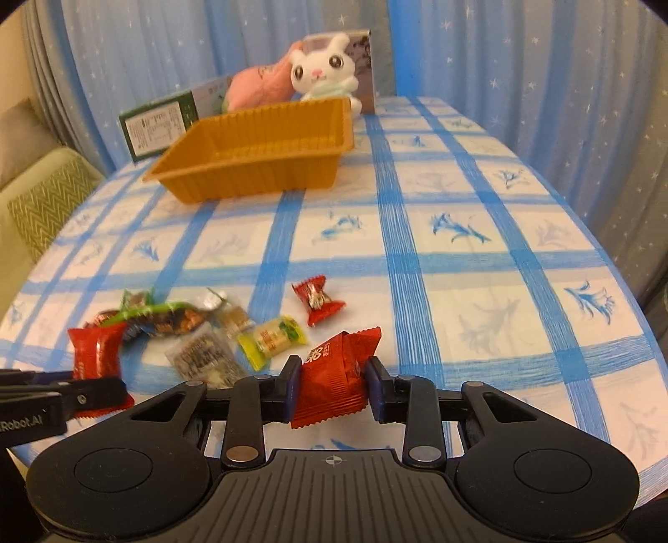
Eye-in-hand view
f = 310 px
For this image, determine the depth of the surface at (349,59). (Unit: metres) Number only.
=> 0.463
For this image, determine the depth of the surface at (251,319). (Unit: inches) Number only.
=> 9.3
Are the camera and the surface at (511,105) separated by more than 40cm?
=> yes
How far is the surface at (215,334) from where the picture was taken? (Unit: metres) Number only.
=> 0.216
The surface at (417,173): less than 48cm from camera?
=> yes
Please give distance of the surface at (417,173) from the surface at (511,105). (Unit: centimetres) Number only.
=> 54.4
